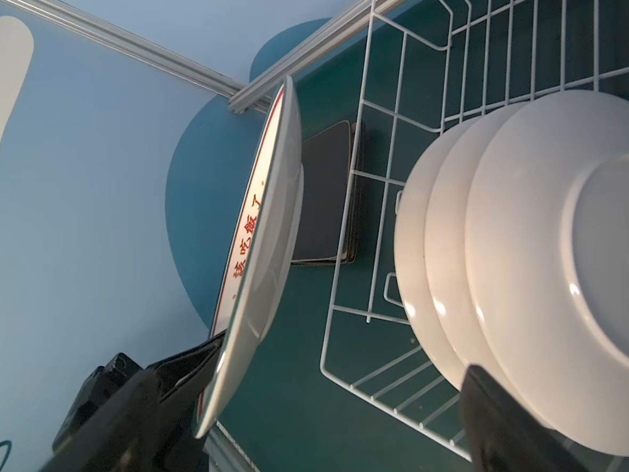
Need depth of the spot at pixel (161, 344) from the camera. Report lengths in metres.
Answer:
0.821 metres
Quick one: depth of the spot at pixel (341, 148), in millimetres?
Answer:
542 millimetres
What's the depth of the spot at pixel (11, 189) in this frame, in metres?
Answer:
0.646 metres
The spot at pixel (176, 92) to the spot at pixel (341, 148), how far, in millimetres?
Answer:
502 millimetres
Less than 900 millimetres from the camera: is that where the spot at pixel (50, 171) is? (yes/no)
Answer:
yes
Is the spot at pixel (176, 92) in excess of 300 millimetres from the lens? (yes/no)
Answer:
yes
